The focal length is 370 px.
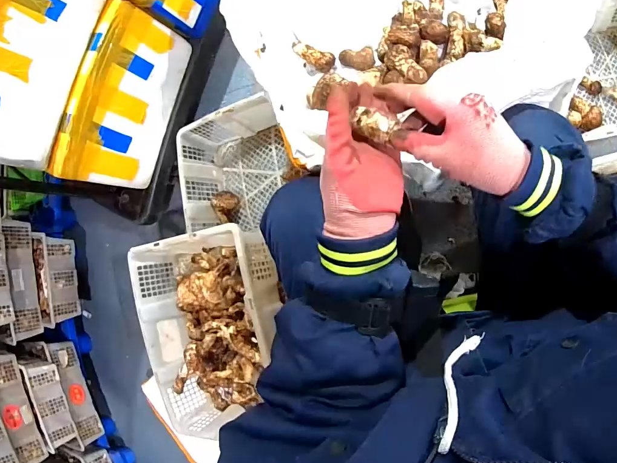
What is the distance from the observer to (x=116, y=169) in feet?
2.78

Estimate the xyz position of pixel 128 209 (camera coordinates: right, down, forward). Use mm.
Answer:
(-506, -51, 958)

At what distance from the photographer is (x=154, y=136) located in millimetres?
924

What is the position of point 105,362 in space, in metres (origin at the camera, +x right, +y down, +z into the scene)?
(-0.861, 0.556, 1.331)

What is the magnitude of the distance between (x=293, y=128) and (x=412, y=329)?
0.32 metres

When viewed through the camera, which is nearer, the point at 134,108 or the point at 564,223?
the point at 564,223

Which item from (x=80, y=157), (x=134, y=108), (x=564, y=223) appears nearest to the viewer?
(x=564, y=223)

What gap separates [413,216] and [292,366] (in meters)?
0.63

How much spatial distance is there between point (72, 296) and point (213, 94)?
0.88 meters

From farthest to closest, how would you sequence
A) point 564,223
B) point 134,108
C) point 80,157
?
point 134,108 → point 80,157 → point 564,223

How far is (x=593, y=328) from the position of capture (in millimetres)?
207

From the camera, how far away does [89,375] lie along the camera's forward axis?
1344 mm

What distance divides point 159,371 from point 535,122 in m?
0.91

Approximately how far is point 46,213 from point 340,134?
1573 millimetres

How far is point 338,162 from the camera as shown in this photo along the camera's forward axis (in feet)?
0.99

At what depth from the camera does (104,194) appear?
38.32 inches

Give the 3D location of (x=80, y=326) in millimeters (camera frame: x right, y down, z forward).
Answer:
(-1004, 431, 1374)

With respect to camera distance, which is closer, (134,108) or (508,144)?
(508,144)

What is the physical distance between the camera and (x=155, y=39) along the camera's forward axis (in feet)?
2.63

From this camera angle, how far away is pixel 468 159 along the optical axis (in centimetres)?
27.6

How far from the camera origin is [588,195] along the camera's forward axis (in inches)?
9.47

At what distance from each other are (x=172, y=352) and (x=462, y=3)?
0.97 meters

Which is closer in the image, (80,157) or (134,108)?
(80,157)
